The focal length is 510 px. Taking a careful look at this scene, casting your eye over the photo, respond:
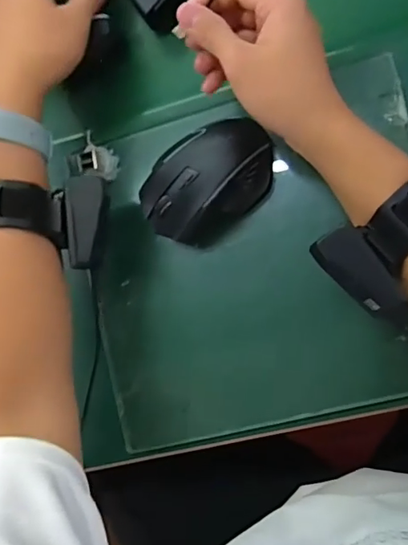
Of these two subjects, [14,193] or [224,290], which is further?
[224,290]

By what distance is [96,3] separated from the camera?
0.47 metres

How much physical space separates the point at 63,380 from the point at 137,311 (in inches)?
3.62

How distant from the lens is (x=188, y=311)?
45.5cm

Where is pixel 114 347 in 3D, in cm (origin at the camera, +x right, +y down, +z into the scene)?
(-7.5, 6.7, 46.7)

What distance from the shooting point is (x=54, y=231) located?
41.0cm

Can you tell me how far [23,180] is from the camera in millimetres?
403

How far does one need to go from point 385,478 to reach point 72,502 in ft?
0.92

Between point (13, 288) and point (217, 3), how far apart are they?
0.25 m

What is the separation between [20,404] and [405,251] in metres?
0.28

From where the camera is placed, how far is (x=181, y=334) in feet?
1.49

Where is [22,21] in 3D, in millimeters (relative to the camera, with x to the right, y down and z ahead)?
(-129, -184, 420)

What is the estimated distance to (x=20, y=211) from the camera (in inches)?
15.53

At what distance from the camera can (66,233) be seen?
0.41m

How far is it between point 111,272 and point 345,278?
0.727ft

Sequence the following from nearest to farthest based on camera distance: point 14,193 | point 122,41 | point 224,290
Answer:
point 14,193
point 224,290
point 122,41

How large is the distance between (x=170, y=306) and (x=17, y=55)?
220 millimetres

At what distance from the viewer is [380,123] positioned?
402mm

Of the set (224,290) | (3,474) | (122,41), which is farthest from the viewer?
(122,41)

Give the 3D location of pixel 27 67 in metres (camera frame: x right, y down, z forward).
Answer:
(-0.125, -0.150, 0.415)

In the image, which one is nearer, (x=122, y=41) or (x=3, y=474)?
(x=3, y=474)

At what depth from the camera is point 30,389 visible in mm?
378
